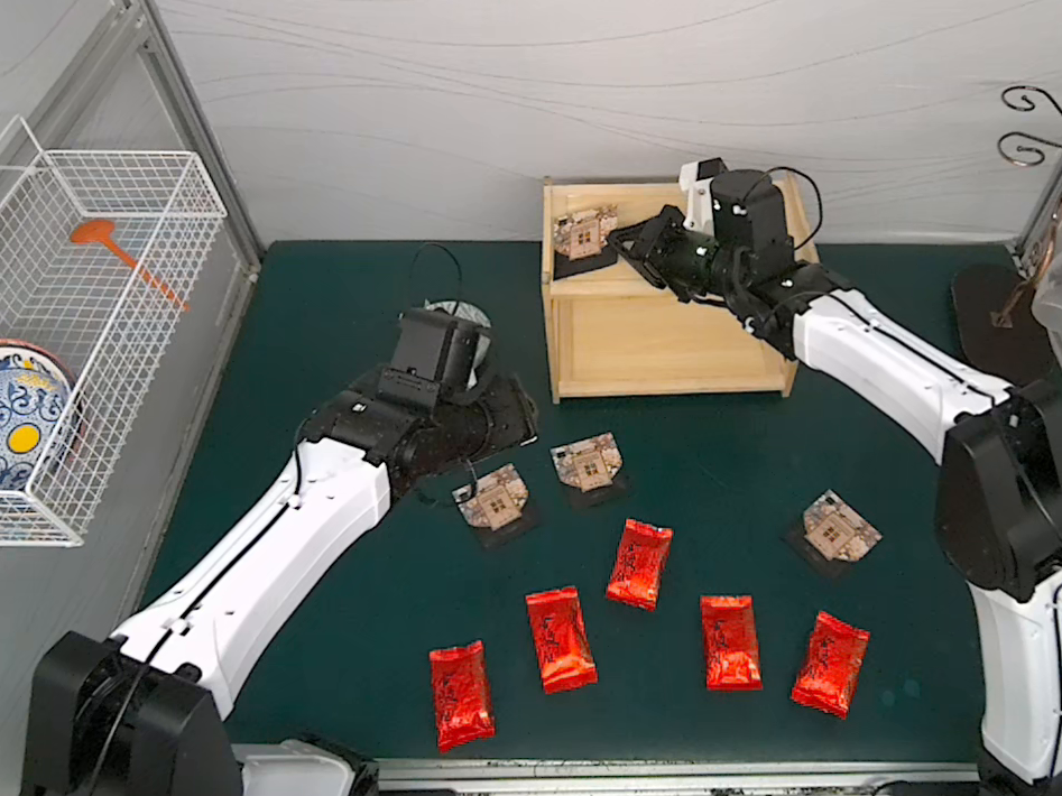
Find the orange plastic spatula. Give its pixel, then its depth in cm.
(92, 230), 79.9 cm
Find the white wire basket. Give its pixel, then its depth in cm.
(77, 274), 77.4 cm
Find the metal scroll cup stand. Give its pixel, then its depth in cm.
(1022, 149), 87.7 cm
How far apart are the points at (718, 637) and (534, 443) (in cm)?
29.2
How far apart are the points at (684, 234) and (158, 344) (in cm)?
49.2
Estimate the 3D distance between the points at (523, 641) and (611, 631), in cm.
9.4
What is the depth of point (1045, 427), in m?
0.55
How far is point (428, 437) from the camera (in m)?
0.60
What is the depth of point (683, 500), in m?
0.97
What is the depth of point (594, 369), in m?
1.07
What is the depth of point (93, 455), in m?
0.62
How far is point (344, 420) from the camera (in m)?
0.58
